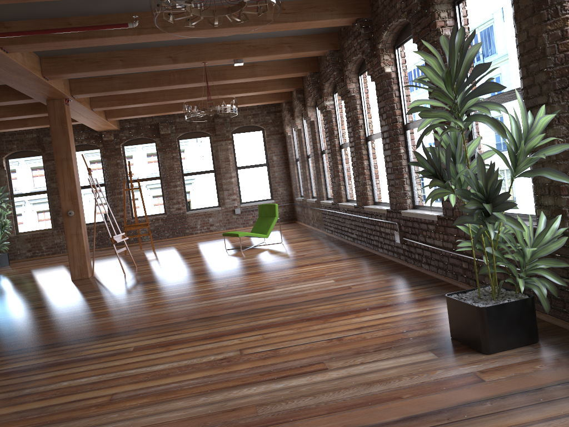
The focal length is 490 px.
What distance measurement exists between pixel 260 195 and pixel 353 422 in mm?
11475

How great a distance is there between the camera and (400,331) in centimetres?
377

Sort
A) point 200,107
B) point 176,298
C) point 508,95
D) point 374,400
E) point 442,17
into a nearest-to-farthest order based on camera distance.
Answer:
1. point 374,400
2. point 508,95
3. point 442,17
4. point 176,298
5. point 200,107

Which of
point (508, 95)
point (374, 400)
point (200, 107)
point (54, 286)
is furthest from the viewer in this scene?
point (54, 286)

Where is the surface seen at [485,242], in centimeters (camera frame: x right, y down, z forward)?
(140, 36, 342)

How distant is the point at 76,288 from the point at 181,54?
12.8 ft

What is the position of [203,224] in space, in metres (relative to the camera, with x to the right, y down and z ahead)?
(-2.22, 0.92, 13.49)

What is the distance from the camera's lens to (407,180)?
19.9 feet

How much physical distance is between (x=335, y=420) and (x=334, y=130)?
269 inches

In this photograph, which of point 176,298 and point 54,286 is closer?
point 176,298

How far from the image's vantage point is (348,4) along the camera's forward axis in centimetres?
607

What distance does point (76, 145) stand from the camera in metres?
13.1

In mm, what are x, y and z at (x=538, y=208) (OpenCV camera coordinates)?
(1827, 130, 3545)

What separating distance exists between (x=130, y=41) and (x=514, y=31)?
423 cm

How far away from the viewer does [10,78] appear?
6.67 metres

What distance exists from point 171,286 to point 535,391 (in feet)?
16.6

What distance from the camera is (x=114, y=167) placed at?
43.0 feet

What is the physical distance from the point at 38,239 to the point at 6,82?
279 inches

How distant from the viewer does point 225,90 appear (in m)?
10.2

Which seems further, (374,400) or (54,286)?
(54,286)

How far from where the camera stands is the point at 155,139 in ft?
43.4

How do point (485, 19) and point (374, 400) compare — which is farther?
point (485, 19)

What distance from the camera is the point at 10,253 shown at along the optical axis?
1273 cm
